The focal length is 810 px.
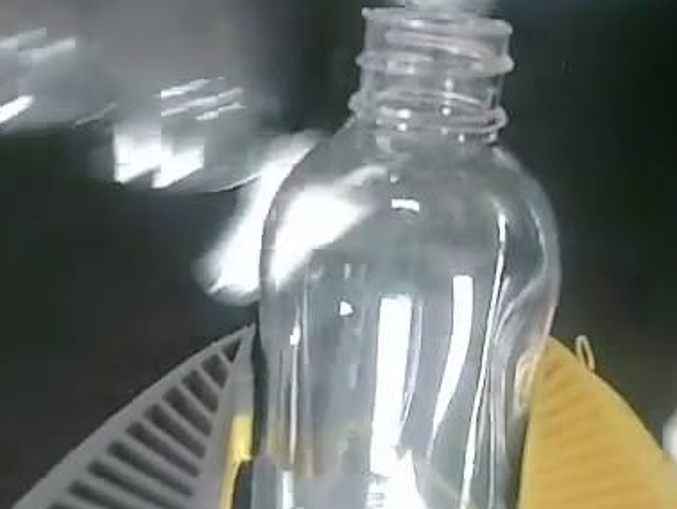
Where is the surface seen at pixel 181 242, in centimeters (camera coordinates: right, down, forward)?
(-4.7, -0.4, 24.9)

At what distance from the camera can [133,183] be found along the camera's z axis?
9.70 inches

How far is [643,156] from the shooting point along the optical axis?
0.198 metres

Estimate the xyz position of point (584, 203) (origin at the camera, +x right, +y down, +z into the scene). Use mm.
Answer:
(63, -13, 207)

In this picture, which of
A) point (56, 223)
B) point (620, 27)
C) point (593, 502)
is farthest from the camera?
point (56, 223)

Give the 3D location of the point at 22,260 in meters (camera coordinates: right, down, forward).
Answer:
(-0.103, 0.002, 0.271)

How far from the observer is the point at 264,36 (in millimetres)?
214

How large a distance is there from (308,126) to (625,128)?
0.082 metres

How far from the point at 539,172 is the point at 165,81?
4.14 inches

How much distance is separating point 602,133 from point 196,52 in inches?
4.28

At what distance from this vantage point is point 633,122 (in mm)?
196

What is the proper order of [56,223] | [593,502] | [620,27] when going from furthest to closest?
[56,223] → [620,27] → [593,502]

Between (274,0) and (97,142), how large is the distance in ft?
0.238

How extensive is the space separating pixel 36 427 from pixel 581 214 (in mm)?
204

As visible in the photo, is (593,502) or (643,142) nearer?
(593,502)

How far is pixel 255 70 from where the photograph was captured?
0.218 meters

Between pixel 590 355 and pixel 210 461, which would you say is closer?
pixel 210 461

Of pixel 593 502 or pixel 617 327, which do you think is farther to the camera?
pixel 617 327

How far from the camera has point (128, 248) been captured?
25.6 centimetres

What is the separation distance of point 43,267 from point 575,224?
16.9 centimetres

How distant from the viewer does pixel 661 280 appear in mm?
208

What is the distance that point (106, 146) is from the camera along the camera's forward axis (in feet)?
0.799

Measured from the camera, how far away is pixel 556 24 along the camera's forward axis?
0.193m
